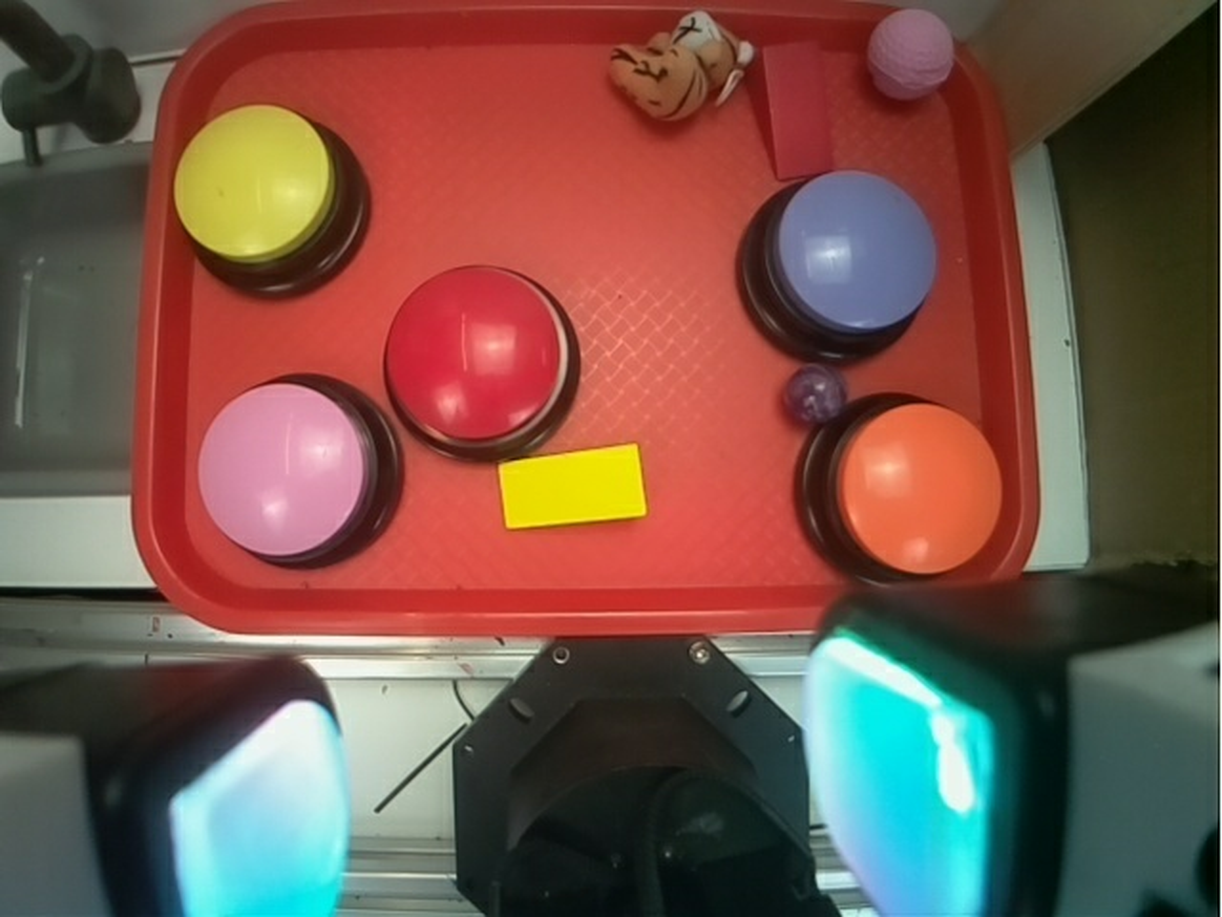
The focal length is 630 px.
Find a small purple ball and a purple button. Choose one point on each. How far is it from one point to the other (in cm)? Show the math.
Small purple ball: pixel (816, 396), depth ≈ 27.0 cm
Purple button: pixel (850, 255), depth ≈ 26.3 cm
Gap across the image ≈ 6.1 cm
Depth gap = 27.0 − 26.3 = 0.7 cm
Straight-line distance = √(gap across the image² + depth gap²) = √(6.1² + 0.7²) = 6.1 cm
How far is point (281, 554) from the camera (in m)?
0.264
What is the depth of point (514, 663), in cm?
29.3
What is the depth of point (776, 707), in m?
0.275
